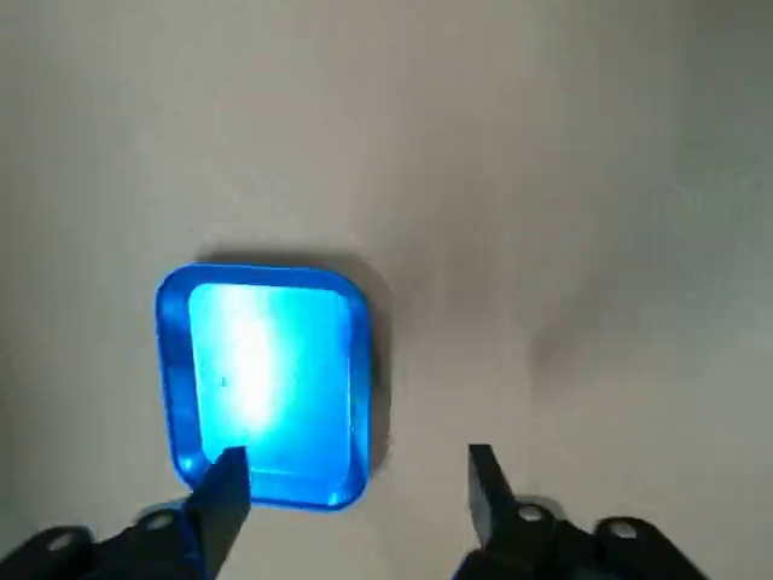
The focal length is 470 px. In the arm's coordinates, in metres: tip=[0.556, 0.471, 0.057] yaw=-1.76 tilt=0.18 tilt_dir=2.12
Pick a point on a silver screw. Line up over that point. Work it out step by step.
Silver screw: pixel (529, 512)
Going straight down, the gripper lands at: (384, 389)
Gap right in the image ~ 0.045 m
Gap up in the image ~ 0.019 m, ignoring height (the point only appears below the landing spot because of the viewpoint)
Image right, in the arm's axes = (cos(yaw), sin(yaw)) = (cos(-1.76), sin(-1.76)) = (-0.188, -0.982)
Image up, in the arm's axes = (-sin(yaw), cos(yaw)) = (0.982, -0.188)
Move = gap right * image right + gap up * image up = 0.045 * (-0.188, -0.982) + 0.019 * (0.982, -0.188) = (0.010, -0.048) m
New position = tip + move = (0.556, 0.471) + (0.010, -0.048) = (0.566, 0.423) m
Distance to move = sqrt(0.010**2 + (-0.048)**2) = 0.049 m
Lined up to begin with (within 0.02 m)? 0.049 >= 0.02, so no
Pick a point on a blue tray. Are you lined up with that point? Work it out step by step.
Blue tray: pixel (263, 347)
Going straight down, the gripper lands at: (384, 389)
Gap right in the image ~ -0.052 m
Gap up in the image ~ 0.018 m
Image right, in the arm's axes = (cos(yaw), sin(yaw)) = (cos(-1.76), sin(-1.76)) = (-0.188, -0.982)
Image up, in the arm's axes = (-sin(yaw), cos(yaw)) = (0.982, -0.188)
Move = gap right * image right + gap up * image up = -0.052 * (-0.188, -0.982) + 0.018 * (0.982, -0.188) = (0.027, 0.048) m
New position = tip + move = (0.556, 0.471) + (0.027, 0.048) = (0.583, 0.519) m
Distance to move = sqrt(0.027**2 + 0.048**2) = 0.055 m
Lined up (within 0.02 m)? 0.055 >= 0.02, so no
